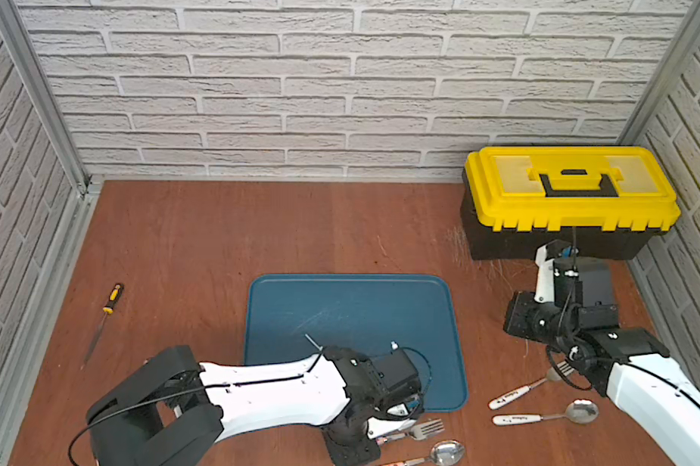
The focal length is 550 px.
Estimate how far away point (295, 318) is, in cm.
100.3
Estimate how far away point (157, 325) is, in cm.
100.2
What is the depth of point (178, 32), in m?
0.992
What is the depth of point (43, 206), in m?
1.116
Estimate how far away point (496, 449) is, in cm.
86.9
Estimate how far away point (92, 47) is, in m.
1.015
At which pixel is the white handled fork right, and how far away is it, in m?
(496, 403), 0.902 m
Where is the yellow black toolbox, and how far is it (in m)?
(517, 201), 0.972 m
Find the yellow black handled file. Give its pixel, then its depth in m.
(114, 296), 1.031 m
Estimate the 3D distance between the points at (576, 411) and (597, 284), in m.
0.341
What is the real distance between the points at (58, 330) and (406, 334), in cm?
63.1
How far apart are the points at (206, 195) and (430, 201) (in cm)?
49.1
